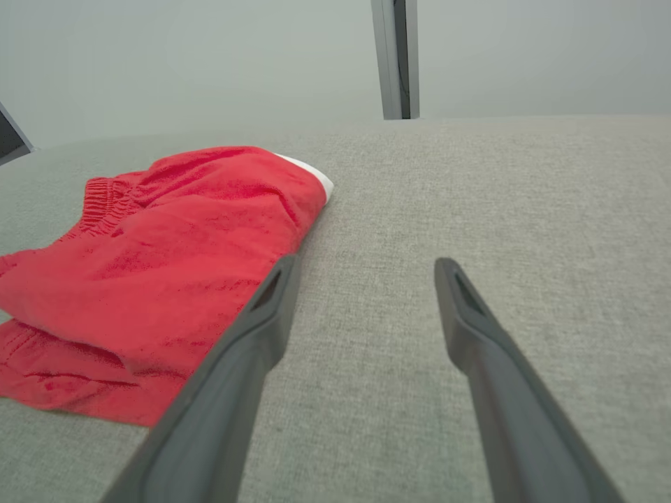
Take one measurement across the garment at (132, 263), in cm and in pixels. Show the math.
True size: about 16.5 cm
Opposite edges: (20, 401), (228, 147)
Size in the image = sqrt((228 - 20)^2 + (401 - 147)^2) = 328 px
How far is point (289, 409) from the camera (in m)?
0.137
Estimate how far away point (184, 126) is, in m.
0.756
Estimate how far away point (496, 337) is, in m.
0.078
